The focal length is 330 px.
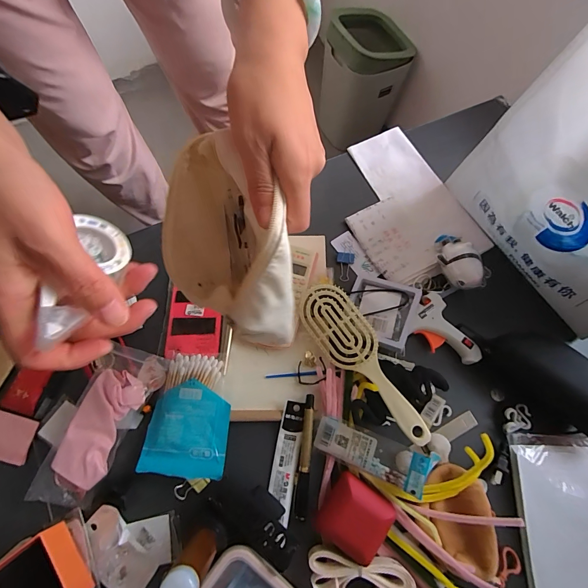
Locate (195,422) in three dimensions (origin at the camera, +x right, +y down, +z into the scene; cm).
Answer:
(-11.9, 15.4, 39.4)

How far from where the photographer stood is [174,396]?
1.333 feet

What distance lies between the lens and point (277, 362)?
1.466 ft

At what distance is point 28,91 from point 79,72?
0.273 metres

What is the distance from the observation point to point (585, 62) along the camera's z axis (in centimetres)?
31.9

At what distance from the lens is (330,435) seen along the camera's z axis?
0.402m

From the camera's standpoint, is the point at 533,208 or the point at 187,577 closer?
the point at 187,577

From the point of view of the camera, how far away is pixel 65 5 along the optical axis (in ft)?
1.422

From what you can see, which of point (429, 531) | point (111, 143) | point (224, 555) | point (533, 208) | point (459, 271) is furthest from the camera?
point (111, 143)

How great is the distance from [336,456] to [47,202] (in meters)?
0.376

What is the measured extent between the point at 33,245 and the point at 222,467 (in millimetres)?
310

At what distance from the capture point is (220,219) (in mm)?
348

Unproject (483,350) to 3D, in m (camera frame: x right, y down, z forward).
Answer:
(0.259, 0.077, 0.448)

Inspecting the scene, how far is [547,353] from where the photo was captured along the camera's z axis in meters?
0.438

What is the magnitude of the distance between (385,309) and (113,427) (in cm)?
37.3

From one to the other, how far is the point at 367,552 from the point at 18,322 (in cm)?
38.4

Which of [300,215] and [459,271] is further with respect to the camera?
[459,271]

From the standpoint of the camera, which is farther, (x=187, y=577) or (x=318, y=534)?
(x=318, y=534)

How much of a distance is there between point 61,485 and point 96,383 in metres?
0.114

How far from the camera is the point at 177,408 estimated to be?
1.312 ft

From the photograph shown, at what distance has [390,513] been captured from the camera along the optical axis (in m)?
0.360

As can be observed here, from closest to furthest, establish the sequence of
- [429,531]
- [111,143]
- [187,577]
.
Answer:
[187,577] → [429,531] → [111,143]

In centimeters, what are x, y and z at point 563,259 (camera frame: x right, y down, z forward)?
(33.4, -4.3, 40.9)
